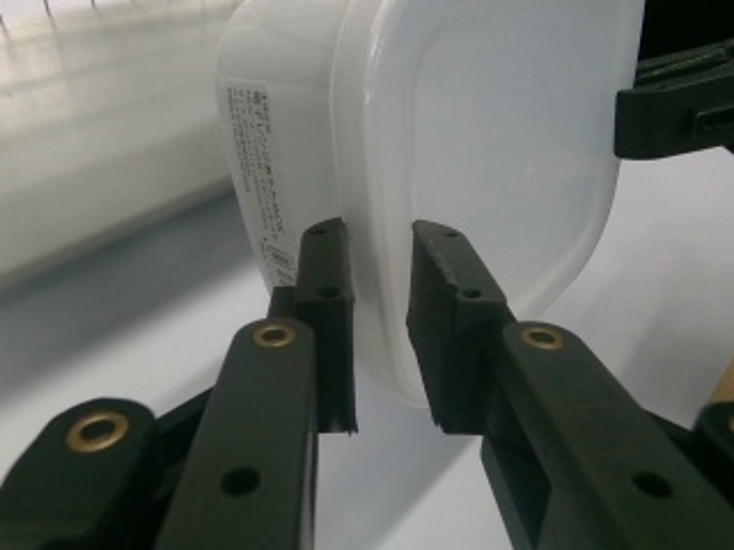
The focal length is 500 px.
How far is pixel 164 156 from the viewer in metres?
0.241

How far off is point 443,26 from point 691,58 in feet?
0.357

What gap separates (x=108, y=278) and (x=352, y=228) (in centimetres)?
14.7

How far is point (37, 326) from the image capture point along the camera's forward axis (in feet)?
0.636

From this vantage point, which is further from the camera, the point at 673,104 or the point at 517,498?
the point at 673,104

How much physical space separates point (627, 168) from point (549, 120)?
0.260 m

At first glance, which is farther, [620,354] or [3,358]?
[620,354]

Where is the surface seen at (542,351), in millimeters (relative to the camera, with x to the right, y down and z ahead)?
(25, 11, 73)

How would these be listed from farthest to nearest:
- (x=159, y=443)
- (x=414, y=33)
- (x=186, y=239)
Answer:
1. (x=186, y=239)
2. (x=414, y=33)
3. (x=159, y=443)

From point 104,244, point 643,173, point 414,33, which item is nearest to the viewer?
point 414,33

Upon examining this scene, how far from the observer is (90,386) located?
0.616 ft

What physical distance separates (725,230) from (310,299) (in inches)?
15.83

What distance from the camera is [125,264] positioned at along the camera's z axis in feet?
0.723

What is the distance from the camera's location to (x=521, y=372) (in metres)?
0.068

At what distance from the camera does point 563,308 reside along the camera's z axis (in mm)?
285

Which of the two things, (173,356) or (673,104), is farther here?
(173,356)

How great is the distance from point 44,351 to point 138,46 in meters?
0.186

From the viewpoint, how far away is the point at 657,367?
0.281 m

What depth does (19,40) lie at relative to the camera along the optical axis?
25.8 centimetres

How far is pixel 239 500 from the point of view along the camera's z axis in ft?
0.158

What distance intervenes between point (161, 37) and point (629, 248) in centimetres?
32.3

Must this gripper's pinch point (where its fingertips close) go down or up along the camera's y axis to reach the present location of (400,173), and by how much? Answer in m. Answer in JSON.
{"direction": "up", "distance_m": 0.025}

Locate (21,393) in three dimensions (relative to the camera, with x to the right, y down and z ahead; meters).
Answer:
(-0.129, 0.044, 0.179)

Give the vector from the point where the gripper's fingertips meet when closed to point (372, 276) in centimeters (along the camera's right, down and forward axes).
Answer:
(-0.4, -0.2, 0.8)

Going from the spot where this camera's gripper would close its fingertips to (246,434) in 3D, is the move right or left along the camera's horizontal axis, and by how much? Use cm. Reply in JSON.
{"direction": "left", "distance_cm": 1.9}

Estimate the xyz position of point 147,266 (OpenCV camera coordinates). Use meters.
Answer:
(-0.100, -0.004, 0.223)

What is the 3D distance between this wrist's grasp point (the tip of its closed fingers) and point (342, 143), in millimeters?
33
